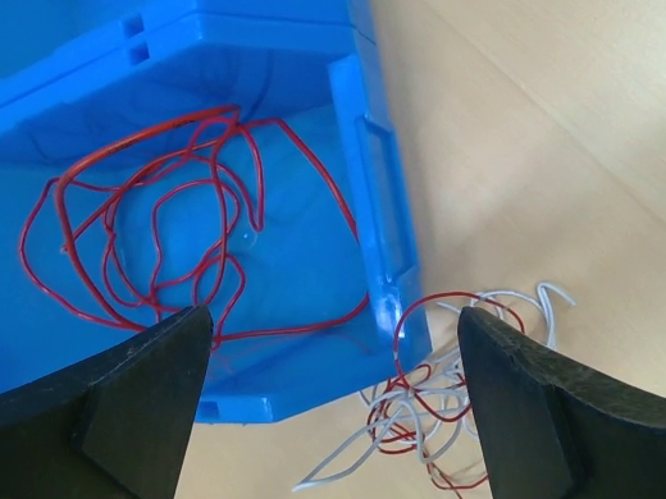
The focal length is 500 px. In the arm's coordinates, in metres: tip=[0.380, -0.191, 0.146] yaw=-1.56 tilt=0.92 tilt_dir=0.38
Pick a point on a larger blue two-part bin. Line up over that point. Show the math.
Larger blue two-part bin: pixel (63, 55)
Going straight down, the gripper lands at: (448, 279)
Error right in the picture: about -0.130 m
Error up in the picture: about 0.100 m
Picture right, in the arm's axes = (cos(yaw), sin(yaw)) = (cos(-1.56), sin(-1.56)) = (0.011, -1.000)
Picture up, in the arm's axes = (-sin(yaw), cos(yaw)) = (1.000, 0.011)
Move = error right * picture right + error up * picture up = -0.130 * (0.011, -1.000) + 0.100 * (1.000, 0.011) = (0.099, 0.131) m
Target = tip + move = (0.380, -0.191) + (0.099, 0.131) = (0.479, -0.060) m
Distance to move = sqrt(0.099^2 + 0.131^2) = 0.164 m
Already lined up (within 0.02 m)? 0.164 >= 0.02, so no
